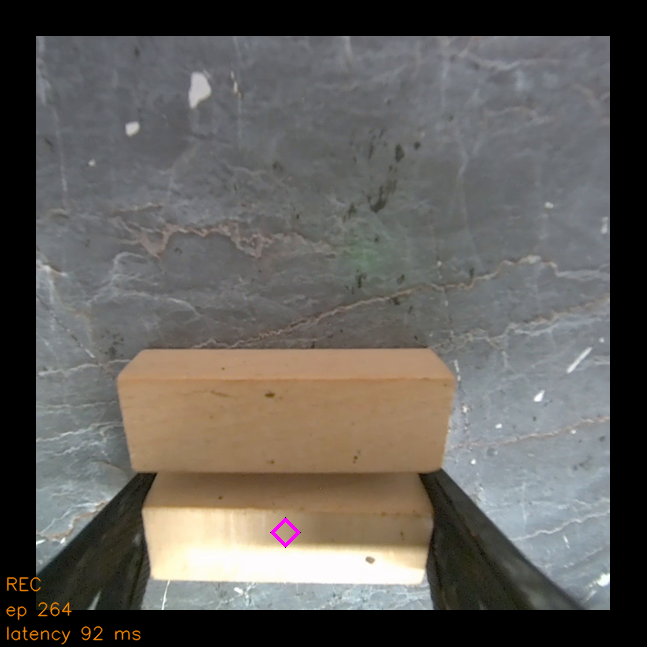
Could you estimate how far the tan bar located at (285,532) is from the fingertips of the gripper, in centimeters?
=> Approximately 1.7 cm.
